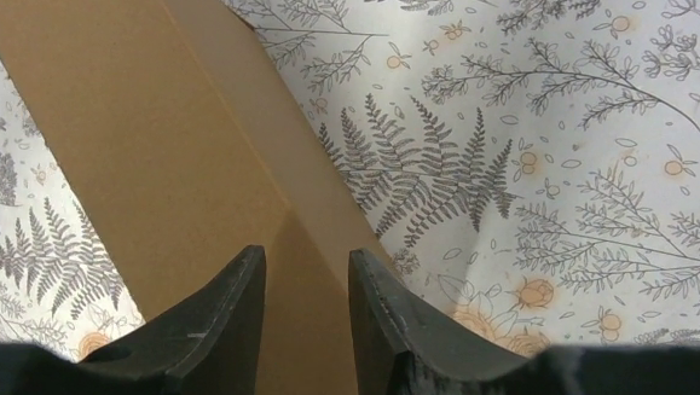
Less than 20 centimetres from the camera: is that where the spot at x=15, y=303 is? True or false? false
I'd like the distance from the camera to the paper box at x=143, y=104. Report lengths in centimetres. I'd say 18.1 centimetres.
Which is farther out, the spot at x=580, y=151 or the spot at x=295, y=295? I think the spot at x=580, y=151.
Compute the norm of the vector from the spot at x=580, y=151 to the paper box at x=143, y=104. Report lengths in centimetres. The distance is about 25.8 centimetres.
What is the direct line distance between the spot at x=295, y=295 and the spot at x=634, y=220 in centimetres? Just about 23.8 centimetres.
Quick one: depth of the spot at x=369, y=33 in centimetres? Approximately 35.5 centimetres.
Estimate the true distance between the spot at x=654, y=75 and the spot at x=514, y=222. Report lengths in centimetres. Approximately 11.6 centimetres.
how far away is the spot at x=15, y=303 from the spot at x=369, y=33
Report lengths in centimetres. Straight line: 37.8 centimetres.
